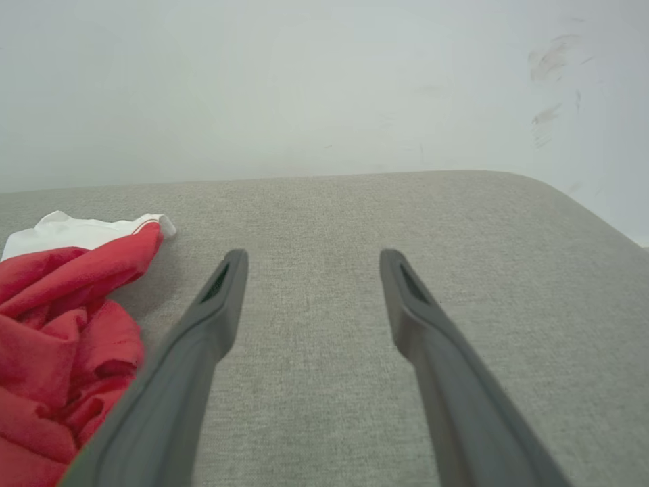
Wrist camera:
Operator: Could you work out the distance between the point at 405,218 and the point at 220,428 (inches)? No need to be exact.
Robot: 9 inches
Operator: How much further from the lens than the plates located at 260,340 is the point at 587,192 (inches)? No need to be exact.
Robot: The camera can't see the plates from here.
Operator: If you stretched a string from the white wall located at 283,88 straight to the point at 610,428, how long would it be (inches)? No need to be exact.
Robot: 20 inches
